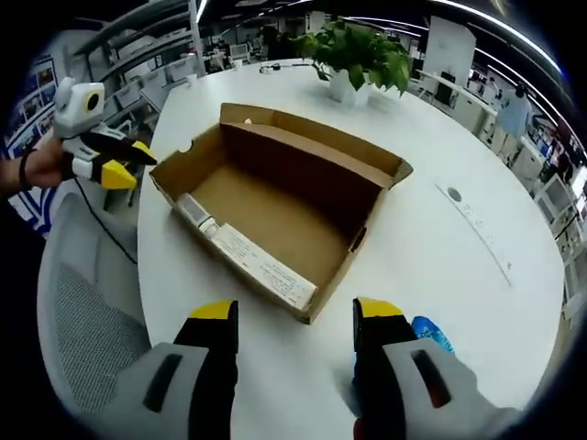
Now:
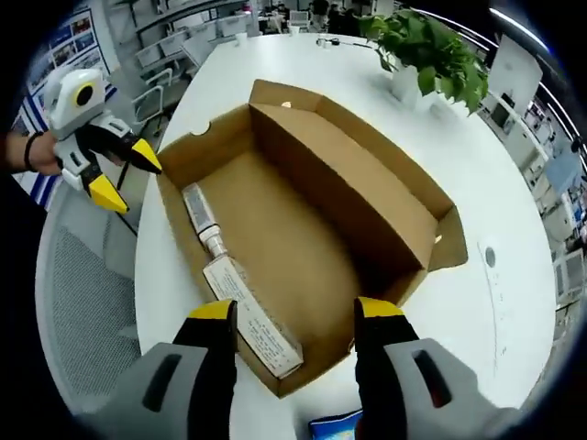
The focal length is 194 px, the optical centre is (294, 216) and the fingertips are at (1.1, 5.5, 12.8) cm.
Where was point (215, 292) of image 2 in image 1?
[226, 252]
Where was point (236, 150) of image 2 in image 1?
[214, 164]
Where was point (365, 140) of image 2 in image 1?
[318, 136]
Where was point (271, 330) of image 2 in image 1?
[281, 267]
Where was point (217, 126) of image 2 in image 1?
[198, 143]
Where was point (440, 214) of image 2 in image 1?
[393, 170]
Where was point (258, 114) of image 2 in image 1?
[229, 128]
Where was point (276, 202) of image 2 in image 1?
[255, 193]
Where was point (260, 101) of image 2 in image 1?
[228, 120]
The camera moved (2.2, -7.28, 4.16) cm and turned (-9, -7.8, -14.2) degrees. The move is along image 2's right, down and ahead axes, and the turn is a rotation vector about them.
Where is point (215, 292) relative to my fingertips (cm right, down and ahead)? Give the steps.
Match in image 1: (226, 252)
Lens distortion: too large to triangulate
Depth by eye: about 14.6 cm
Right of the camera: about -6.7 cm
Down from the camera: about 6.5 cm
Offset = (right, down, depth) - fingertips = (-6.7, 6.5, 14.6) - (1.1, 5.5, 12.8) = (-7.8, 1.0, 1.8) cm
Between the fingers? no
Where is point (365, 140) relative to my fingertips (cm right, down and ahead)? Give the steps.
Match in image 1: (318, 136)
Lens distortion: small
Corrected for the turn = (318, 136) rotated by (9, 7.8, 14.2) degrees = (374, 107)
Shift in y = 107 - 140 = -33 px
Pixels from centre = 107 - 216 = -109 px
Depth = (focal length * move down - pixels from centre * move ahead) / shift = (194 * (-7.28) - (-109) * 4.16) / (-33) = (-1412.32 - (-453.44)) / (-33) = -958.88 / (-33) = 29.1 cm
Right of the camera: about 11.9 cm
Down from the camera: about -12.7 cm
Offset = (right, down, depth) - fingertips = (11.9, -12.7, 29.1) - (1.1, 5.5, 12.8) = (10.8, -18.2, 16.3) cm
Between the fingers? no
